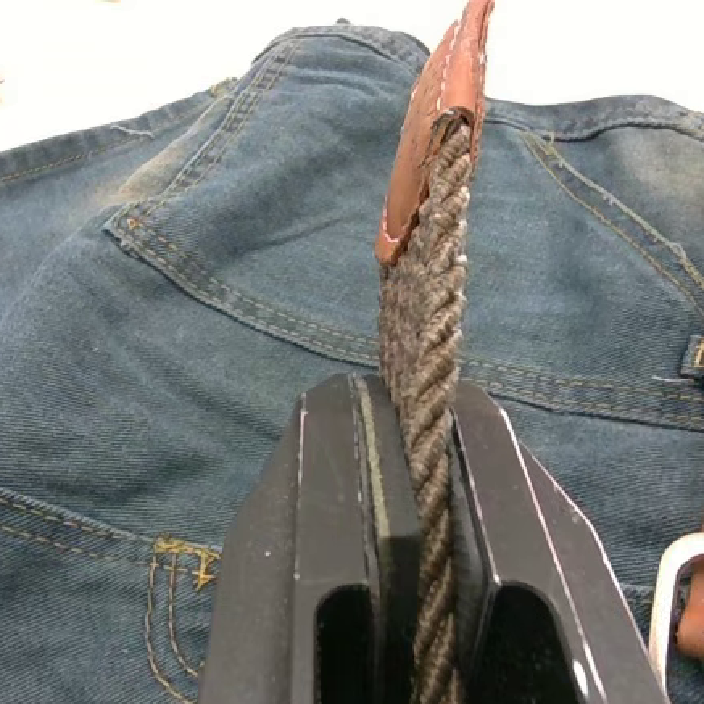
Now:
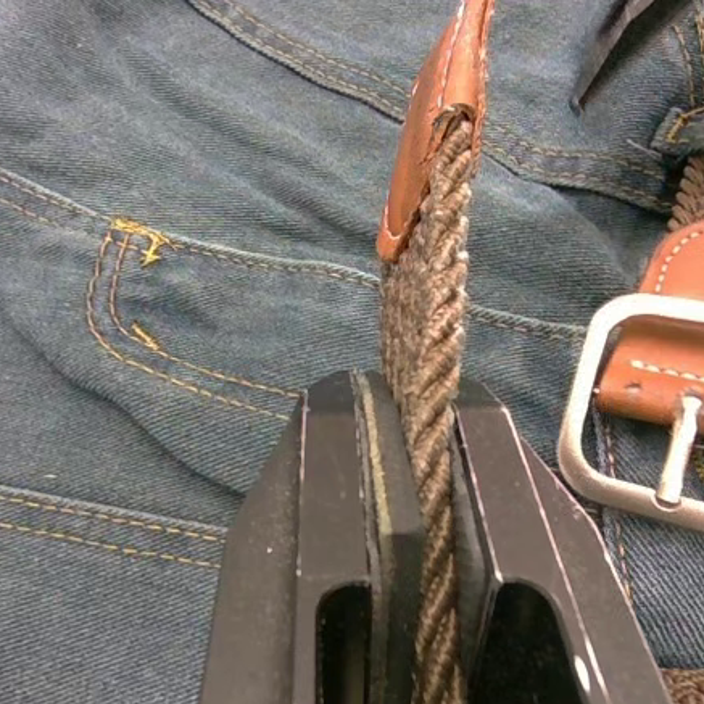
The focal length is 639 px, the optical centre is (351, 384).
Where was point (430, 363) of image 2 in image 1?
moved
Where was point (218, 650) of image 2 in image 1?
on the gripper
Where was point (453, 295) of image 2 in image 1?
moved
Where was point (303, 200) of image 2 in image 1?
hidden
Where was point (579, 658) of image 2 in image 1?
on the gripper
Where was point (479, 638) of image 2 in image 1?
on the gripper
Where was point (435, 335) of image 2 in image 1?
moved
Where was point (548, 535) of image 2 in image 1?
on the gripper
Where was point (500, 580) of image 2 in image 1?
on the gripper
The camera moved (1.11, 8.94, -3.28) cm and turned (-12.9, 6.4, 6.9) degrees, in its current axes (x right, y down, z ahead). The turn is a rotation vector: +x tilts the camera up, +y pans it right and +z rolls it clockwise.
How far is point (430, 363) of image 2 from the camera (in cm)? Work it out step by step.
Same point in image 1: it moved, so can't triangulate
Depth by eye: about 7.1 cm
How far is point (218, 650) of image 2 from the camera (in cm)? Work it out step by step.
Same point in image 1: it moves with the camera, so can't triangulate
Depth by eye: about 5.4 cm
